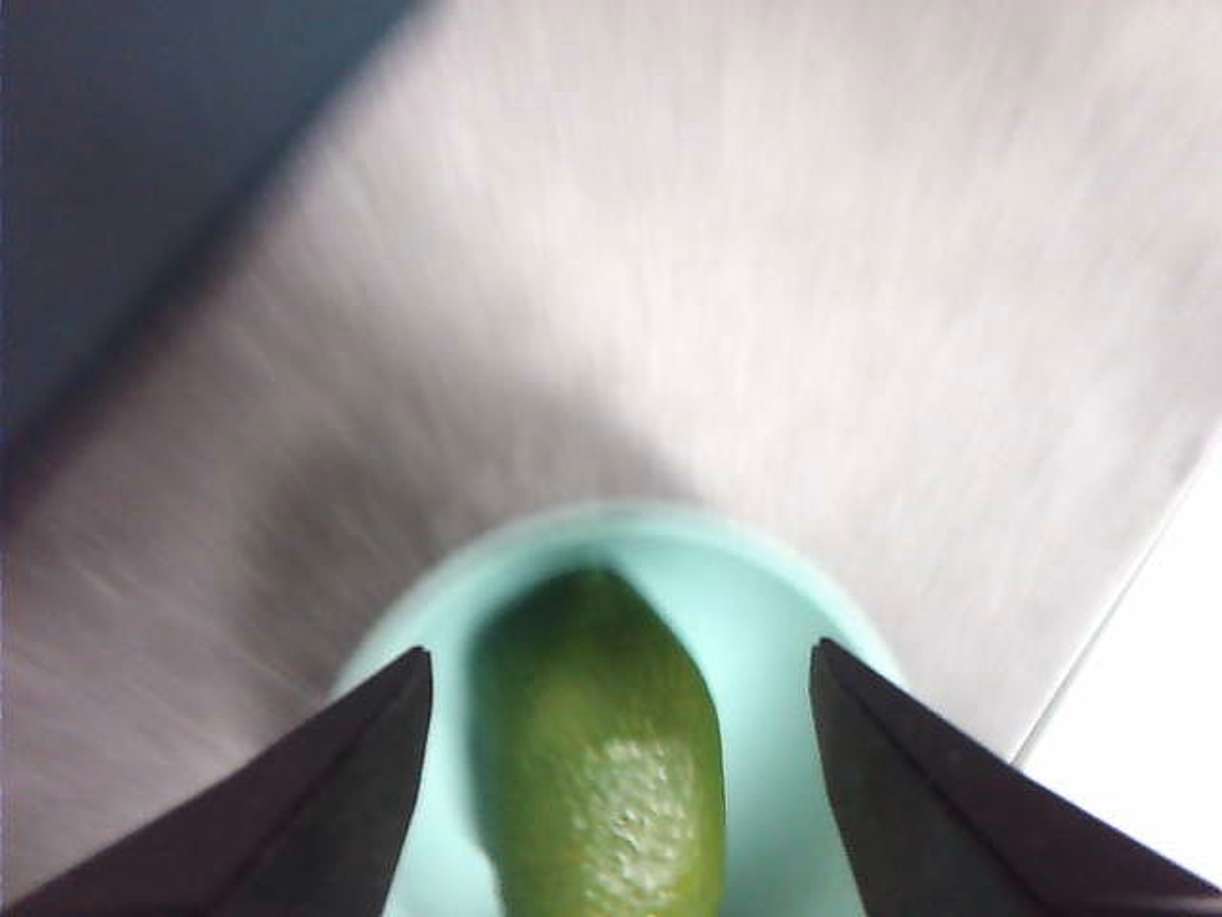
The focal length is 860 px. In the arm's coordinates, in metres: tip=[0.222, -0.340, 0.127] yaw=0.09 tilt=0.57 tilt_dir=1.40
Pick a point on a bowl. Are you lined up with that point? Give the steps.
Bowl: at (745, 602)
Going straight down, the gripper lands at: (586, 655)
Error right in the picture: about 0.038 m
Error up in the picture: about 0.011 m
Picture right, in the arm's axes = (cos(yaw), sin(yaw)) = (cos(0.09), sin(0.09)) = (0.996, 0.090)
Picture up, in the arm's axes = (-sin(yaw), cos(yaw)) = (-0.090, 0.996)
Move = error right * picture right + error up * picture up = 0.038 * (0.996, 0.090) + 0.011 * (-0.090, 0.996) = (0.037, 0.014) m
New position = tip + move = (0.222, -0.340) + (0.037, 0.014) = (0.259, -0.326) m
Length of the move = sqrt(0.037^2 + 0.014^2) = 0.040 m
Lined up (within 0.02 m)? 0.040 >= 0.02, so no
